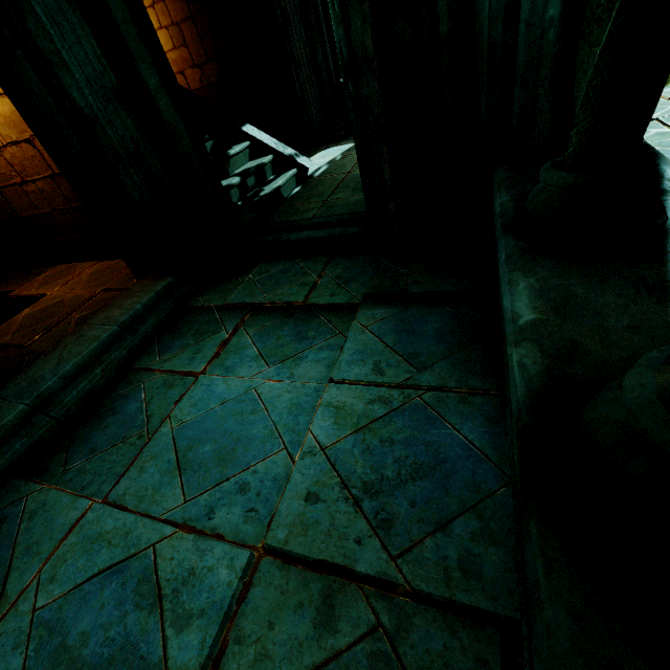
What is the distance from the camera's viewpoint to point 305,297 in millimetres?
2787

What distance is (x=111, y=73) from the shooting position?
2.58m

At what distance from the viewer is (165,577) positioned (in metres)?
1.36

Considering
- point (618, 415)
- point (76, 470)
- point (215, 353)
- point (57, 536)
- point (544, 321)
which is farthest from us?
point (215, 353)

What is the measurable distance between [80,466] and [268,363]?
1.27m

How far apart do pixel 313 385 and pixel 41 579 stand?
150 cm

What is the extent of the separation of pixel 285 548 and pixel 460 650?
0.67m

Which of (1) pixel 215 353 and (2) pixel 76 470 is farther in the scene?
(1) pixel 215 353

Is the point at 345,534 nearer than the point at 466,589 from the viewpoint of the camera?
No

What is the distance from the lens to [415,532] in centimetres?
126

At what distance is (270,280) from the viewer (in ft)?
10.4

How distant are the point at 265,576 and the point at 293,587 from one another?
128 millimetres

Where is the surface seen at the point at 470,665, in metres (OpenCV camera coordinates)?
(0.40, 0.99, 1.00)

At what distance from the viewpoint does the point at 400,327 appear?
2189 millimetres

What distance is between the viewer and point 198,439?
1927mm

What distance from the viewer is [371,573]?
120 centimetres

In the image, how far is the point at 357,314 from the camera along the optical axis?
2.41 metres

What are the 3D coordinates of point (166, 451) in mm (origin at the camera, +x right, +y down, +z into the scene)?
(-959, 666, 1911)

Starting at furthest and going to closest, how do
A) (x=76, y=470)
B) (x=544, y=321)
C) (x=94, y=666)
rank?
1. (x=76, y=470)
2. (x=94, y=666)
3. (x=544, y=321)

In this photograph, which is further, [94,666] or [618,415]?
[94,666]

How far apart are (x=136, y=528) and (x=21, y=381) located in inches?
70.1

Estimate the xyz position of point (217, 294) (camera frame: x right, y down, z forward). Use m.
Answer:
(-1.14, -0.39, 3.26)

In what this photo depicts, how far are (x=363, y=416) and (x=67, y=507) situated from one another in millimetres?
1610
